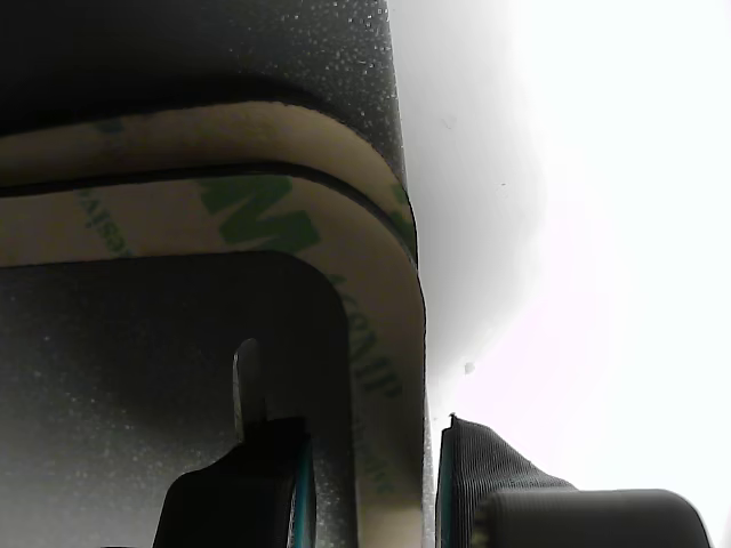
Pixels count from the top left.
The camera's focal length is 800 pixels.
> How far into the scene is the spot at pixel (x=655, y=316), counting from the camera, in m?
The camera is 0.139 m from the spot at pixel (x=655, y=316).
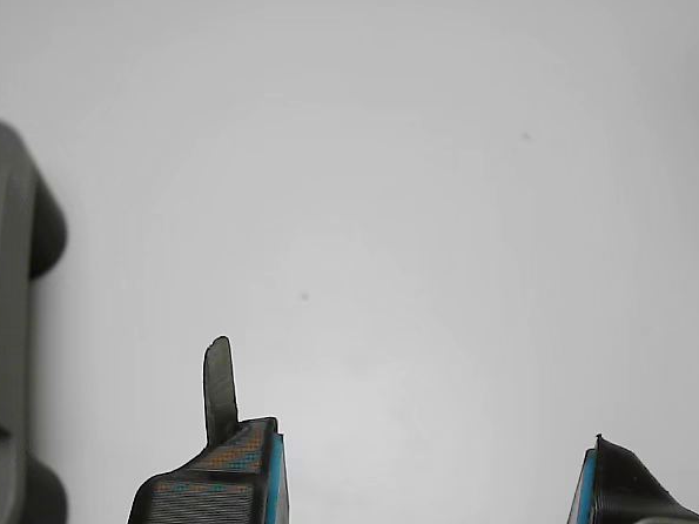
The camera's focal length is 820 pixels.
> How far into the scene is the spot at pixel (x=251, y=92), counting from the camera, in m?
The camera is 0.361 m from the spot at pixel (x=251, y=92).
